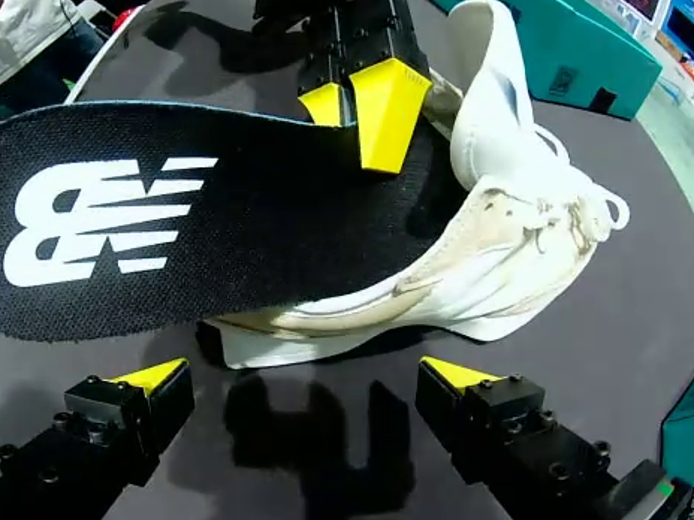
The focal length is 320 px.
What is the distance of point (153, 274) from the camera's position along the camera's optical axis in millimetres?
61

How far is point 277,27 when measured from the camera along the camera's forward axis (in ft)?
0.455

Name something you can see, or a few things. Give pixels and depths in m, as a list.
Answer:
- insole (178,229): 0.064 m

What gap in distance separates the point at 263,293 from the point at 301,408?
0.345 ft

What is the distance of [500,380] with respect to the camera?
7.8 centimetres

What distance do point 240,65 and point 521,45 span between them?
36.2 centimetres

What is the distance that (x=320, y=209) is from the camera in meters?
0.096

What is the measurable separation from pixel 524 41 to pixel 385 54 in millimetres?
373

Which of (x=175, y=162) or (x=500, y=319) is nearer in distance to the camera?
(x=175, y=162)

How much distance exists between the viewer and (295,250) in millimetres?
92

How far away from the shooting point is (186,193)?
0.209 ft

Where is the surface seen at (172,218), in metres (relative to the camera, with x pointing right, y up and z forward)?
(-0.039, 0.009, 0.063)

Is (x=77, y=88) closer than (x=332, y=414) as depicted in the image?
No

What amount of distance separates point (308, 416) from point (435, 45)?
1.466ft

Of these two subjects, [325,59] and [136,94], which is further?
[136,94]

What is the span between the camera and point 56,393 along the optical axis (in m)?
0.139

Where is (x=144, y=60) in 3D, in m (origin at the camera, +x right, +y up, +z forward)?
(-0.282, 0.291, 0.320)

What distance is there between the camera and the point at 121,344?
6.45 inches
